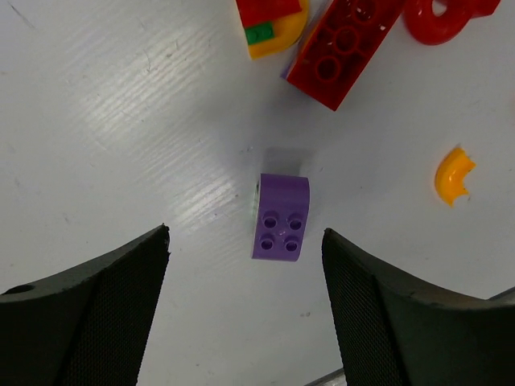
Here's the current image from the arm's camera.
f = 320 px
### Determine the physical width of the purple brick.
My estimate is 32 millimeters.

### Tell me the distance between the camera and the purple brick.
Its depth is about 198 millimeters.

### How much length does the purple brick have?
About 57 millimeters.

